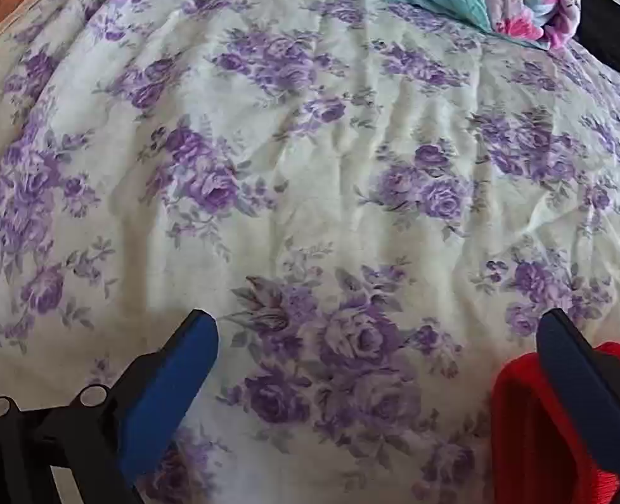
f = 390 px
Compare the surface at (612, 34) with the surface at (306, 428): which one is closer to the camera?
The surface at (306, 428), it seems.
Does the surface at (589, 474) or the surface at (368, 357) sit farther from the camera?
The farther one is the surface at (368, 357).
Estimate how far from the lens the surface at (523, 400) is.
I'd say 10.6 centimetres.
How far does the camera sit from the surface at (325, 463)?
The camera is 10.3 centimetres from the surface at (325, 463).
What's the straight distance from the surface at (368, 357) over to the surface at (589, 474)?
It comes to 7.8 centimetres.
